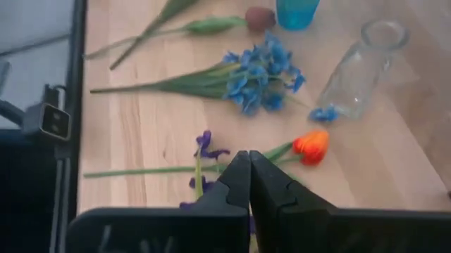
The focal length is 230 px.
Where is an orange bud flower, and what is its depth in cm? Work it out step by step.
Location: (311, 145)
Endpoints: (310, 131), (310, 164)
Size in the image = 164 - 131 = 33 px
Physical size ≈ 3.7 cm
Distance = focal length * physical size / size in the image = 230 * 3.7 / 33 = 25.8 cm
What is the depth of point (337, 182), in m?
0.255
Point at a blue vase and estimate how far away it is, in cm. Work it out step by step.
Location: (297, 10)
Endpoints: (277, 15), (313, 15)
Size in the image = 313 - 277 = 36 px
Physical size ≈ 5.1 cm
Distance = focal length * physical size / size in the image = 230 * 5.1 / 36 = 32.6 cm
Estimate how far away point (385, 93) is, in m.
0.288
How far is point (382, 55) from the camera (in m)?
0.212
